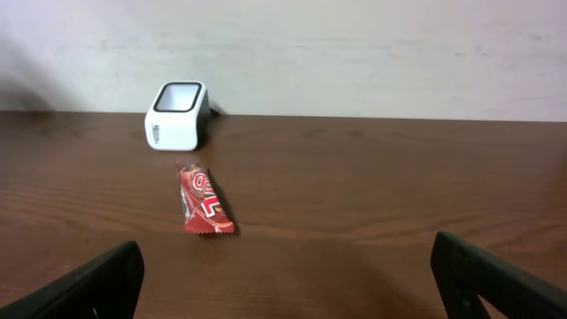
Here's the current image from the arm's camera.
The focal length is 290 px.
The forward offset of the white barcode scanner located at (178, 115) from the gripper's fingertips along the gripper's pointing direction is 37.3 cm.
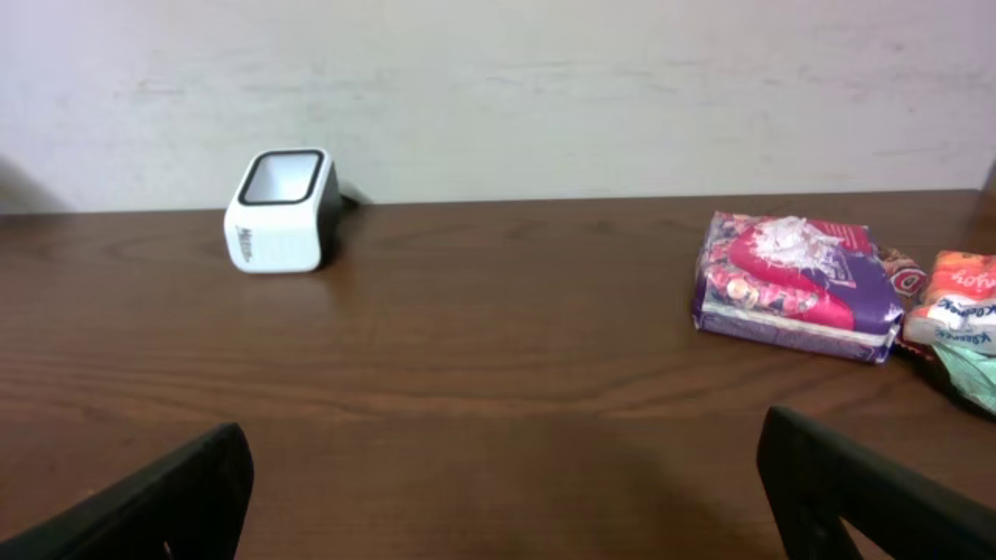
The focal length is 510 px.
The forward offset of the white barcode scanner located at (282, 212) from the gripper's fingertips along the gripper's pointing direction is 35.9 cm.
